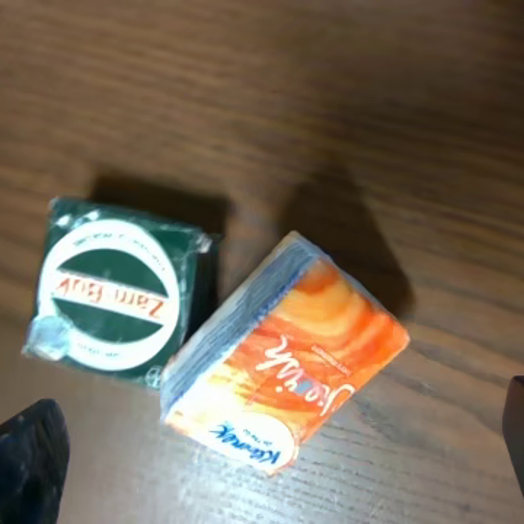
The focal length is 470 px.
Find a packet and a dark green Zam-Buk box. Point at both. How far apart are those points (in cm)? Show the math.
Packet: pixel (300, 335), depth ≈ 14.5 cm
Dark green Zam-Buk box: pixel (122, 259), depth ≈ 17.3 cm
Gap across the image ≈ 6.8 cm
Depth gap = 17.3 - 14.5 = 2.8 cm
Distance = √(gap across the image² + depth gap²) = √(6.8² + 2.8²) = 7.4 cm
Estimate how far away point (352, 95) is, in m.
0.18
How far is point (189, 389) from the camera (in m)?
0.15
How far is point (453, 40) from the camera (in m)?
0.17
